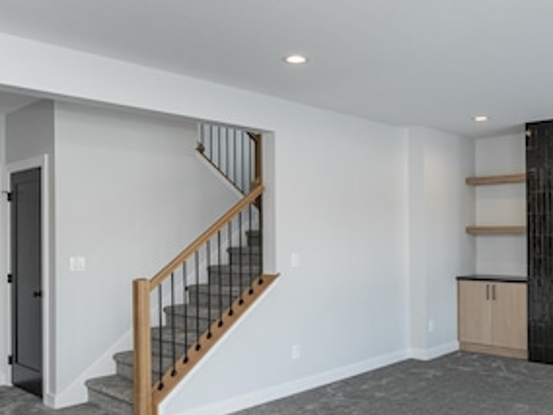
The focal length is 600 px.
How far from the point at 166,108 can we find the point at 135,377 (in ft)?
6.44

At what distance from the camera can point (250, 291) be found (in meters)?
5.22

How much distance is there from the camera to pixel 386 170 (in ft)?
21.5

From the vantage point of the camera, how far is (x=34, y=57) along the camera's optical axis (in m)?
3.91

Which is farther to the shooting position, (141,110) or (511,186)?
(511,186)

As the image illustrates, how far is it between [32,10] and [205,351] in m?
2.68

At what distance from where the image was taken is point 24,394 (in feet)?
18.7

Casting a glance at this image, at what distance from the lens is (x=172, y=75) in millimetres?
4602

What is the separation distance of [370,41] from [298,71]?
0.81 metres

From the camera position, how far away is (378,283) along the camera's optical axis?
6.38 m

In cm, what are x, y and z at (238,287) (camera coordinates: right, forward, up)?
(-35, 599, -79)

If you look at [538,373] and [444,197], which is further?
[444,197]

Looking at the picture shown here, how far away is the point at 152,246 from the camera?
233 inches

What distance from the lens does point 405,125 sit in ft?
21.7

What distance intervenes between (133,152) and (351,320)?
105 inches

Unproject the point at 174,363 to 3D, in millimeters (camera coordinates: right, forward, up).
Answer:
(-774, 4755, -1214)

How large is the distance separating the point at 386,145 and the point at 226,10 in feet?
11.8

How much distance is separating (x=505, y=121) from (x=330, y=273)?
253 cm

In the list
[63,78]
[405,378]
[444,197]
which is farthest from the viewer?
[444,197]

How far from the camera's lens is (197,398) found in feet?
15.3

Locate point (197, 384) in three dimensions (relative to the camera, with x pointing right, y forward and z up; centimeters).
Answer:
(-59, 469, -137)

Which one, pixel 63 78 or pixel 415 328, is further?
pixel 415 328

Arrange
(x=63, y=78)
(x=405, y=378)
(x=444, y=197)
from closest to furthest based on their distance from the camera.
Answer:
1. (x=63, y=78)
2. (x=405, y=378)
3. (x=444, y=197)
